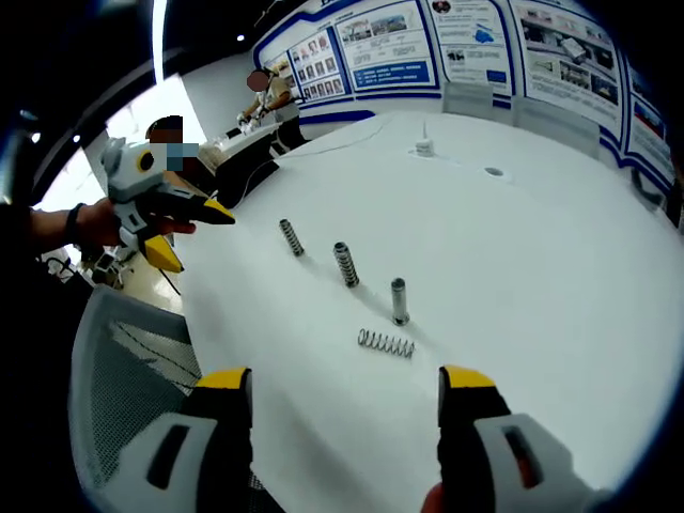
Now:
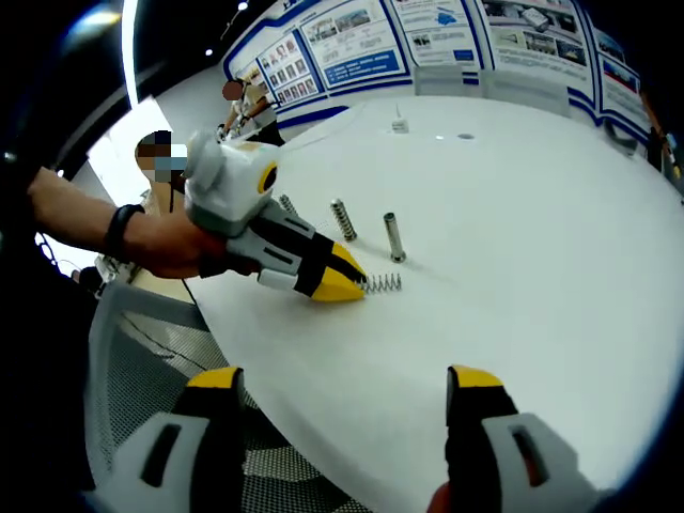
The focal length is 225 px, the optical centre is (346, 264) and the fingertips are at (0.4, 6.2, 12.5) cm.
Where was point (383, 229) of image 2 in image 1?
[388, 287]
